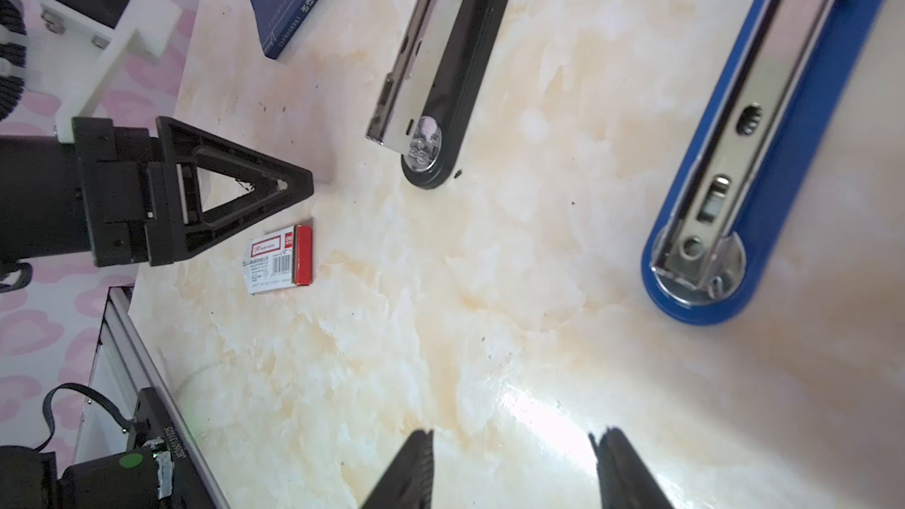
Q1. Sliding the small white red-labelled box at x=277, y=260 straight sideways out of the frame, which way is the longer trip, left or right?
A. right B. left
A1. A. right

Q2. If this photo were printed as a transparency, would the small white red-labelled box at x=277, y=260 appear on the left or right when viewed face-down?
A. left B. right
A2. B. right

